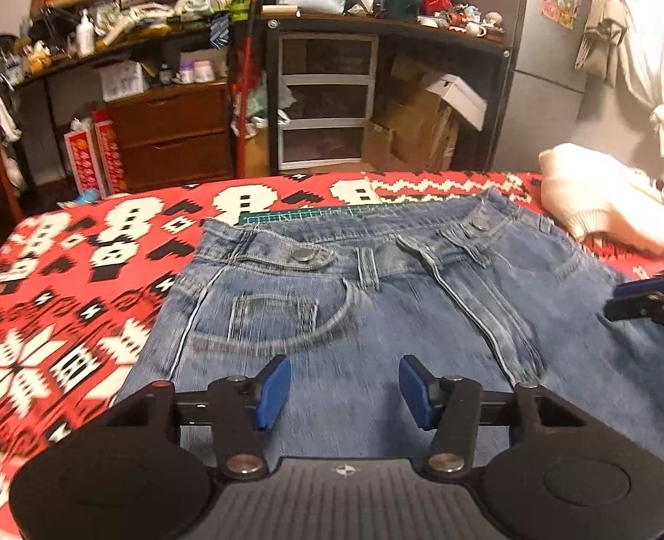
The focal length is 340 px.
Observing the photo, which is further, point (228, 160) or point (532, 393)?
point (228, 160)

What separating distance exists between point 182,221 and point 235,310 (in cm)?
15.4

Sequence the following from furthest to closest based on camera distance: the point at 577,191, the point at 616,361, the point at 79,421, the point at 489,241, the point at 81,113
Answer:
the point at 81,113 > the point at 577,191 > the point at 489,241 > the point at 616,361 > the point at 79,421

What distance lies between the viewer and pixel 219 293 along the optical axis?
0.747ft

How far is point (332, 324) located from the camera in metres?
0.211

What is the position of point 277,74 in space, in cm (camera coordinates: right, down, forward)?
(-19.0, -66.0, 101.5)

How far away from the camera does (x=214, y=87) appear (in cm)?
109.0

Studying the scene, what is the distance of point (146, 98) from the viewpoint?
104.6 centimetres

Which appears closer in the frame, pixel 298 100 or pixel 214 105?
pixel 214 105

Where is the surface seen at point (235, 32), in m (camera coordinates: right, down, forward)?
(-0.354, -0.855, 0.984)

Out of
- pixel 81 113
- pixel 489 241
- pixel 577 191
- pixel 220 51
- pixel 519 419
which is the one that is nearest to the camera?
pixel 519 419

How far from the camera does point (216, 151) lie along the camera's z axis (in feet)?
4.089

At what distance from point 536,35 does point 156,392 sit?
162.9 cm

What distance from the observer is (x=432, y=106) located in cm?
124.6

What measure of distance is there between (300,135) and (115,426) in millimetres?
1585

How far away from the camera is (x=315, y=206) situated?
353 millimetres

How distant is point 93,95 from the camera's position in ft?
3.926

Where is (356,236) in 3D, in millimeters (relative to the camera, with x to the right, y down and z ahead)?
(21, -28, 290)

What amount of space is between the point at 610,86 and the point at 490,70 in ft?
2.159

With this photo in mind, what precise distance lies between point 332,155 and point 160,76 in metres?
0.889

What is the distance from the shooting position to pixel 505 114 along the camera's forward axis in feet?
4.048

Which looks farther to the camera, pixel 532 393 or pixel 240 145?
pixel 240 145

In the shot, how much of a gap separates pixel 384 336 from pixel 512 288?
11.9cm
